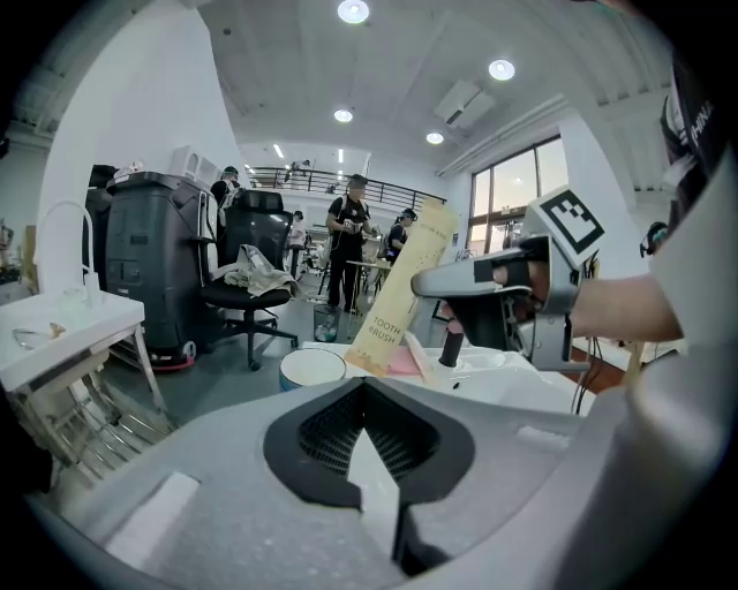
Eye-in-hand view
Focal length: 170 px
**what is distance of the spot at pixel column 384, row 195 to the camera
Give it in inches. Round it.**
That's 222 inches.

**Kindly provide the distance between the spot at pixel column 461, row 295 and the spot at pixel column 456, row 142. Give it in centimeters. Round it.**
Roughly 719 centimeters in a straight line.

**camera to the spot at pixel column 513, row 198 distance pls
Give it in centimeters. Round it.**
That's 353 centimeters.

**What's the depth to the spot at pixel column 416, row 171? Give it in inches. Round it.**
Roughly 212 inches from the viewpoint.

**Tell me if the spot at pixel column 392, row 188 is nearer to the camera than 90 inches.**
No

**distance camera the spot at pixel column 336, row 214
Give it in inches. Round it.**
70 inches or so.

